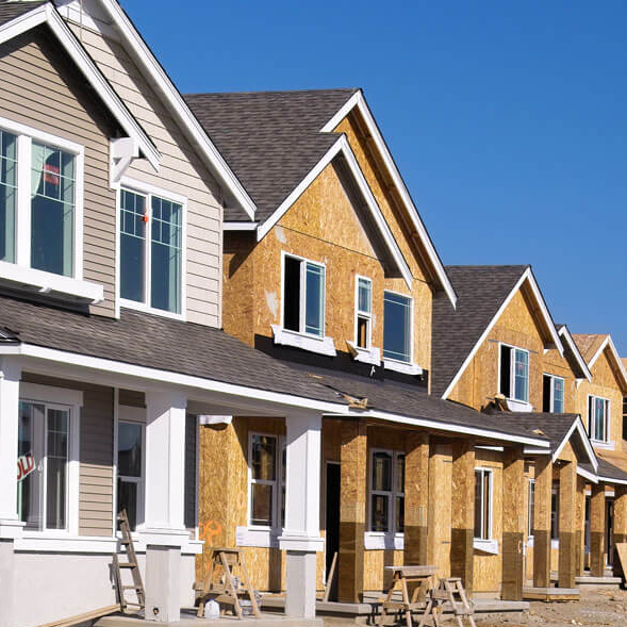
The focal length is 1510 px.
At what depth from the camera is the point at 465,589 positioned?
94.1 ft

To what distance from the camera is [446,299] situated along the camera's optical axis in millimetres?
34998

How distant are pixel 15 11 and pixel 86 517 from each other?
6507mm

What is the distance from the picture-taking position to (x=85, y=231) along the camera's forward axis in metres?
19.7

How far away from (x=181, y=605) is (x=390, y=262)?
32.1 feet

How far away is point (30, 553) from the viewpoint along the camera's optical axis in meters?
18.4

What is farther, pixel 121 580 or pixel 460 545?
pixel 460 545

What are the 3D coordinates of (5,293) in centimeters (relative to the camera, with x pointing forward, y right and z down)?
(1805, -367, -24)

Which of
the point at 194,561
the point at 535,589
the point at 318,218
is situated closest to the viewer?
the point at 194,561

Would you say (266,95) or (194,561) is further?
(266,95)

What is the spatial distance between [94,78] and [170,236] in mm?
3959

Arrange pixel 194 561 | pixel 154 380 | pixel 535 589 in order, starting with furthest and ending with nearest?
pixel 535 589 → pixel 194 561 → pixel 154 380

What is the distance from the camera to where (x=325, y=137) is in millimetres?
27449

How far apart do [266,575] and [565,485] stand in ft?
37.1

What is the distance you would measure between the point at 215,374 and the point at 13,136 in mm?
4015

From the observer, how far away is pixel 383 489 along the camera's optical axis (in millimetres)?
30136

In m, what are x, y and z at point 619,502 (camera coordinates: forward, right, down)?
(44.25, 8.93, 5.54)

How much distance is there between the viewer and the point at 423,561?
88.4ft

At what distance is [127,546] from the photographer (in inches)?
804

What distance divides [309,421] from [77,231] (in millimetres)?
4663

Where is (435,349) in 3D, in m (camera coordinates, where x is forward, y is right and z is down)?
(36.42, 2.95, 0.87)

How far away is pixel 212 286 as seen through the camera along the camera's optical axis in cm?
2383

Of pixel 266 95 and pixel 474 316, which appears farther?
pixel 474 316
